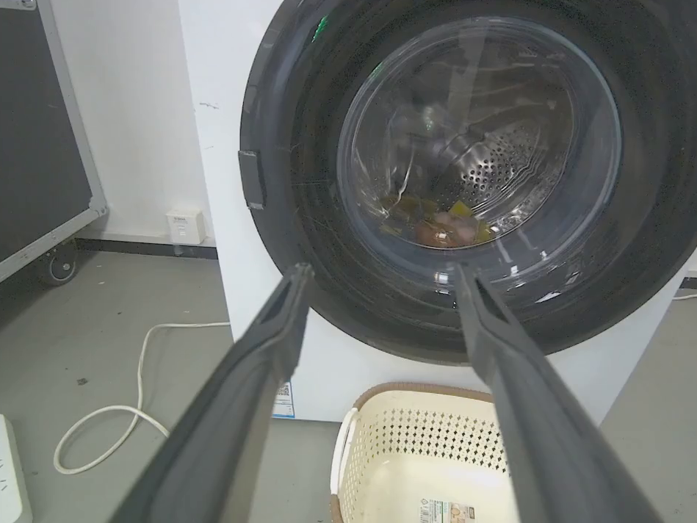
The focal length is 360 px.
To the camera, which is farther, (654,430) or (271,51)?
(654,430)

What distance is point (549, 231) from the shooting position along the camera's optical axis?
42.5cm

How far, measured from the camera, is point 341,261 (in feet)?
1.436

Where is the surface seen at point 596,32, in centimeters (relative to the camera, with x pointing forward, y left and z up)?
(29.0, -22.3, 20.7)

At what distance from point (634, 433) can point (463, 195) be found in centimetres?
59.8

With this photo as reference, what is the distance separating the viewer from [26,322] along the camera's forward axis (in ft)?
3.049

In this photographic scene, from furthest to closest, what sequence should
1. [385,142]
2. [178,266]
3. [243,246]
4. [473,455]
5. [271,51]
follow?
1. [178,266]
2. [473,455]
3. [243,246]
4. [385,142]
5. [271,51]

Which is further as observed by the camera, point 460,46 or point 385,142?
point 385,142

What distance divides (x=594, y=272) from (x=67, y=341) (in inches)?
41.27

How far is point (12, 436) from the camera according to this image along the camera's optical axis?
64.9 cm

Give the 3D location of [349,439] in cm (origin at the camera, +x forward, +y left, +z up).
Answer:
(48.5, -0.3, -23.8)

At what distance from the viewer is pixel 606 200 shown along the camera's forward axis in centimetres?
36.3

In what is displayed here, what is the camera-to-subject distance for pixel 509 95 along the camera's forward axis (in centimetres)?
36.4

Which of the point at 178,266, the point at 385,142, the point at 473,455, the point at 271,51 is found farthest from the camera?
the point at 178,266

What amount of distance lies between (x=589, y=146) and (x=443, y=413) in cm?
43.2

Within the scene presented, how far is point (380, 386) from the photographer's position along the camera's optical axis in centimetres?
54.1

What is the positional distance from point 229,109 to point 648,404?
0.910 m

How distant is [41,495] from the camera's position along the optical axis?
0.573 m

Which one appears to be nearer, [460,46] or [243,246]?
[460,46]

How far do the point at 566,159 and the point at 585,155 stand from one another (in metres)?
0.020

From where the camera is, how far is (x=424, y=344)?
0.458 meters

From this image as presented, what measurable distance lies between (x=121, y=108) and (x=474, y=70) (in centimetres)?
96.3

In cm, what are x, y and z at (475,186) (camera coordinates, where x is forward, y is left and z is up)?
(43.0, -15.7, 9.3)
